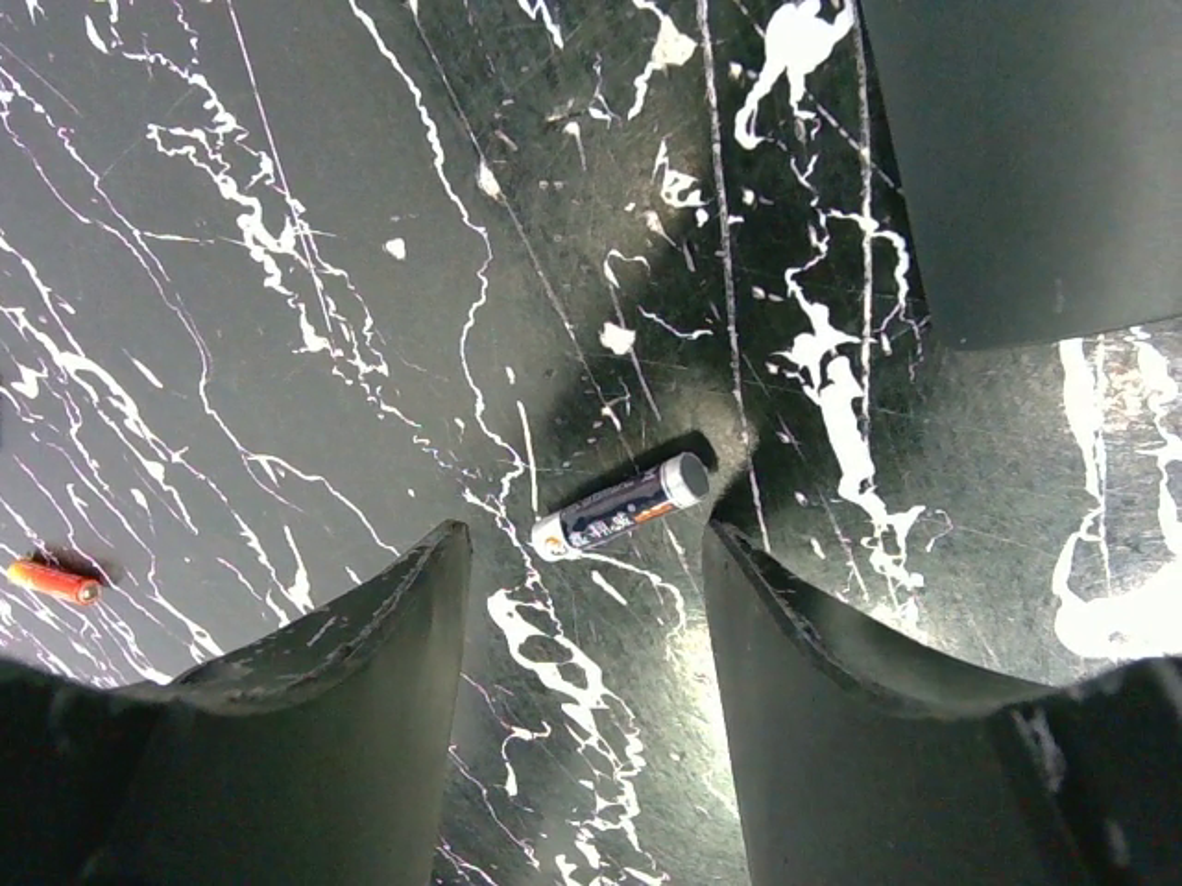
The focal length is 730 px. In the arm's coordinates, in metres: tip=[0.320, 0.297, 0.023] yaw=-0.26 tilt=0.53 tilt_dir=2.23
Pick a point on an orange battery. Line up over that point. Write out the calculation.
Orange battery: at (76, 589)
Going straight down, the gripper lands at: (595, 537)
Error right in the picture ≈ -0.224 m
Error up in the picture ≈ -0.097 m
Picture right, in the arm's axes = (cos(yaw), sin(yaw)) = (cos(-0.26), sin(-0.26)) = (0.966, -0.257)
Picture up, in the arm's axes = (-sin(yaw), cos(yaw)) = (0.257, 0.966)
Move = error right × picture right + error up × picture up = -0.224 × (0.966, -0.257) + (-0.097) × (0.257, 0.966) = (-0.241, -0.036) m
Goal = tip + move = (0.320, 0.297) + (-0.241, -0.036) = (0.079, 0.261) m
Distance to move = √((-0.241)² + (-0.036)²) = 0.244 m
Lined up before the move (within 0.02 m)? 0.244 ≥ 0.02, so no
